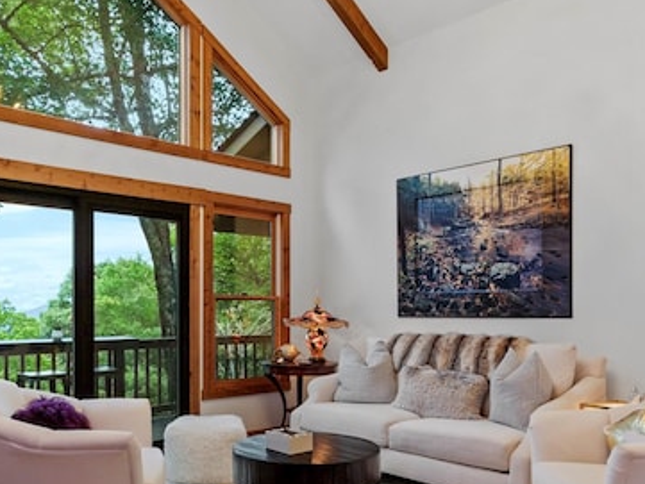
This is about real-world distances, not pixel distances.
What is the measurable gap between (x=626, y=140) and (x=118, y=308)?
3837 millimetres

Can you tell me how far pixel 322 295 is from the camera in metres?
6.19

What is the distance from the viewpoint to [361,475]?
116 inches

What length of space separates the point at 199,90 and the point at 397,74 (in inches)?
70.2

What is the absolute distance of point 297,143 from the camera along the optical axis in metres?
6.25

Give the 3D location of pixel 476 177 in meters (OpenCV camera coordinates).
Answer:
(1.20, -0.49, 5.00)

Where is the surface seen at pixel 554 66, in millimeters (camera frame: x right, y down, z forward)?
(1650, -1233, 4683)

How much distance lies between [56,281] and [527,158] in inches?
143

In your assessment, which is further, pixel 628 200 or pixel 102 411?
pixel 628 200

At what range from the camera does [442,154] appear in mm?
5289

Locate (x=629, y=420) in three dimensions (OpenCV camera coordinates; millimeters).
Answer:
(1375, 811, 2780)

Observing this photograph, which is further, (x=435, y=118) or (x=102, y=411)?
(x=435, y=118)

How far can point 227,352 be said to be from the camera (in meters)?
5.50

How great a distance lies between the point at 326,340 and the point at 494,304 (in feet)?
5.04

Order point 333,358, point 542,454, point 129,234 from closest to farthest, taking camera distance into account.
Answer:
point 542,454 < point 129,234 < point 333,358

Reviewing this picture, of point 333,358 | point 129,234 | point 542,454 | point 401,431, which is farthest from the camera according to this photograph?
point 333,358

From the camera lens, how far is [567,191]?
4498mm

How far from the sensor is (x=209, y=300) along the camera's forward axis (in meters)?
5.31

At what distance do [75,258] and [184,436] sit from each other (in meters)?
1.64

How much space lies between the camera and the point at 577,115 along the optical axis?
4517mm

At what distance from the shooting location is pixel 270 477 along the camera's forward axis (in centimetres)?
287

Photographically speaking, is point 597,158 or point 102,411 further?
point 597,158

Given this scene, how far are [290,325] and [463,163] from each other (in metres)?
2.17
